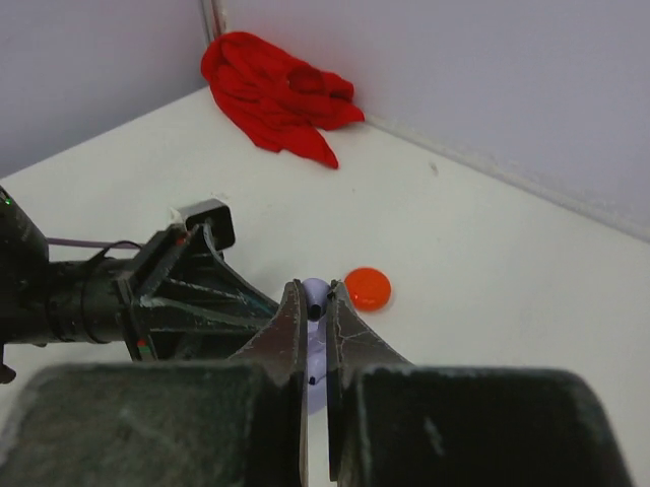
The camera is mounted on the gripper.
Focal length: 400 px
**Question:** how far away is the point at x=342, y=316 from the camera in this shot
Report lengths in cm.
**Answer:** Approximately 10.7 cm.

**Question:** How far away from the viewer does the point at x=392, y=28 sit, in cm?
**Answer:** Around 51.4 cm.

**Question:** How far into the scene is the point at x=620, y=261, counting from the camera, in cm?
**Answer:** Looks like 44.3 cm.

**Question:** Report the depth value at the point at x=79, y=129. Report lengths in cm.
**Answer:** Around 63.7 cm.

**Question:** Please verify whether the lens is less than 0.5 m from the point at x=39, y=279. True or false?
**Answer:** True.

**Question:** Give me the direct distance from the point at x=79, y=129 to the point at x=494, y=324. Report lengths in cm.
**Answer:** Roughly 67.2 cm in a straight line.

